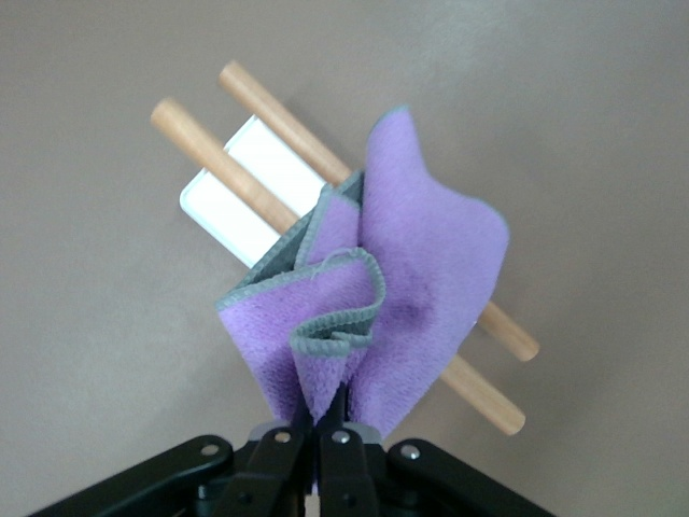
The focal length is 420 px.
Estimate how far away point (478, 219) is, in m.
0.24
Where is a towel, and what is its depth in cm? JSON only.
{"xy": [367, 296], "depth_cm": 16.7}
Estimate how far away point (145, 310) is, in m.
0.32
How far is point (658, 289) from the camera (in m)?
0.37
